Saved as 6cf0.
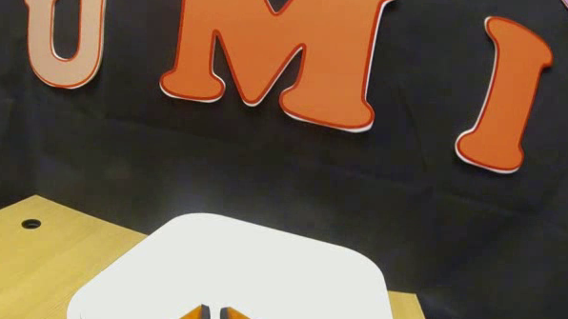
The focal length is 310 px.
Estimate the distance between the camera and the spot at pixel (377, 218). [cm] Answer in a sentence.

It's roughly 51.0 cm from the lens.

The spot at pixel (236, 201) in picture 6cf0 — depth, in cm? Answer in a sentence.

The camera is 55.7 cm from the spot at pixel (236, 201) in picture 6cf0.

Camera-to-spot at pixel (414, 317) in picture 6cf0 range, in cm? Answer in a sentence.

That's 48.8 cm.

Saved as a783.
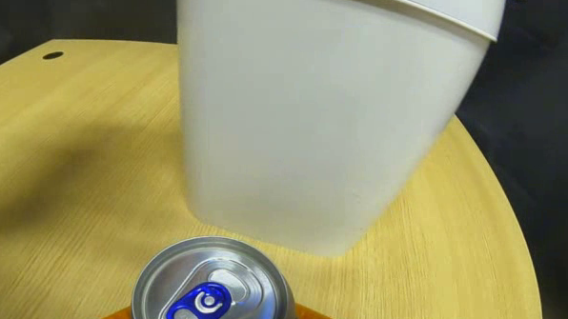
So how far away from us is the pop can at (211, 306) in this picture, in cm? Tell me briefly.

About 10.1 cm.

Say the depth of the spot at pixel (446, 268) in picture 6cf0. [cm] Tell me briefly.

50.4 cm or so.

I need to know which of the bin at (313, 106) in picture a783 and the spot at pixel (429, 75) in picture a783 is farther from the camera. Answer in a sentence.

The bin at (313, 106) in picture a783 is further.

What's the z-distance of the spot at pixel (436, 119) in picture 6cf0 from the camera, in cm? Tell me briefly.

About 42.5 cm.

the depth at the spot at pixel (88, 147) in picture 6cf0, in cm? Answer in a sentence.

It's roughly 59.1 cm from the lens.

